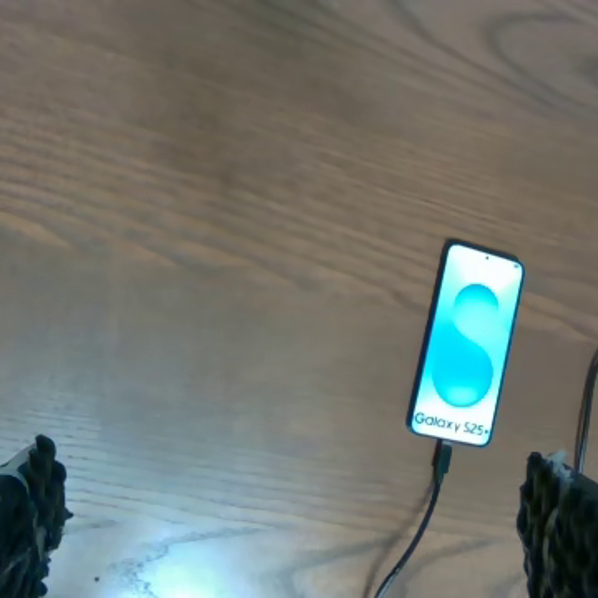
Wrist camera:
The whitish glare at pixel (140, 567) lies roughly thirty-four centimetres from the fingertips.
